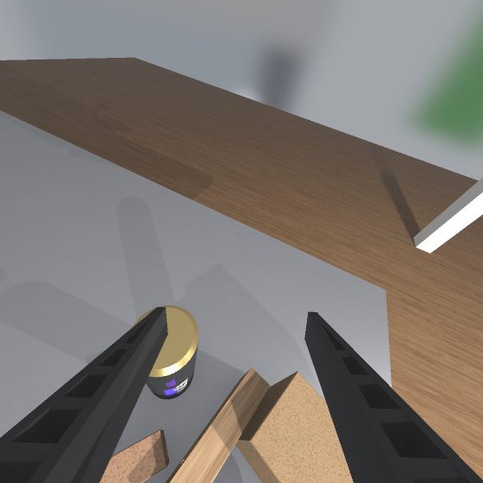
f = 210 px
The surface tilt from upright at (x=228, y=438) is 90°.
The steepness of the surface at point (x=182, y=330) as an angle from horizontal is 0°.
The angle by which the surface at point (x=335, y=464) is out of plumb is 90°.
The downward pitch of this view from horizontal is 46°.
